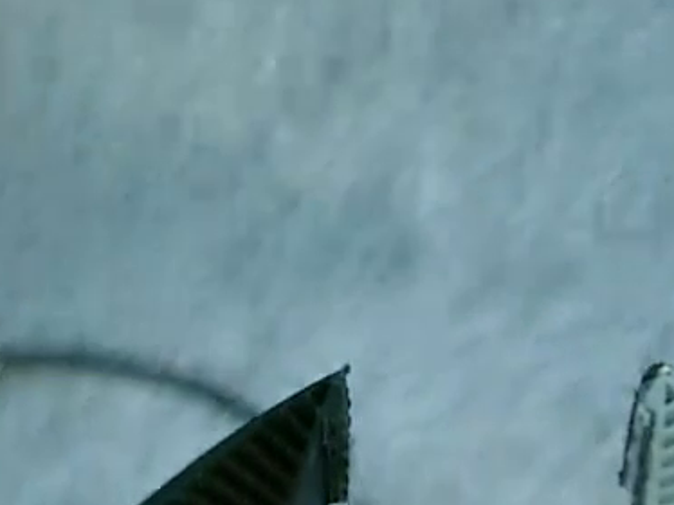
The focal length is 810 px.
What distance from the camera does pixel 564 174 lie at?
0.161 metres

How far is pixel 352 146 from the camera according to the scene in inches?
6.37

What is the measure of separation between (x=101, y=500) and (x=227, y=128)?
0.102m

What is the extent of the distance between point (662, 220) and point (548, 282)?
0.085ft

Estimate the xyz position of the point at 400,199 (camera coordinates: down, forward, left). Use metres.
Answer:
(-0.011, 0.166, -0.013)

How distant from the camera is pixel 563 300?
17.3 centimetres

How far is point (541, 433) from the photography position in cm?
18.8

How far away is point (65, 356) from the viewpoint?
18.6cm

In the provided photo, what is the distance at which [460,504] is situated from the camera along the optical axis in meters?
0.199

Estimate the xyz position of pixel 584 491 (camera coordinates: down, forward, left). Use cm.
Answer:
(5.9, 19.5, -6.1)

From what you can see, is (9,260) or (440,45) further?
(9,260)

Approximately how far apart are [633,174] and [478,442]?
0.072 meters

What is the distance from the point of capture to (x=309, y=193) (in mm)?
166

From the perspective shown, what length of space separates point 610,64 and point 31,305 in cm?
12.9

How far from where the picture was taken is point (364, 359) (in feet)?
0.598

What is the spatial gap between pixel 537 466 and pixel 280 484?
0.104 meters

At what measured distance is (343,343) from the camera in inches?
7.11

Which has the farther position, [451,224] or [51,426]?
[51,426]

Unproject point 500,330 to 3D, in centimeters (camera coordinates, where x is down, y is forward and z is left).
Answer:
(1.7, 17.7, -3.6)

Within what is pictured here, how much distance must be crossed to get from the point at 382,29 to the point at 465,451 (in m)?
0.100

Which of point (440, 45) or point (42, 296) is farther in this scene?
point (42, 296)
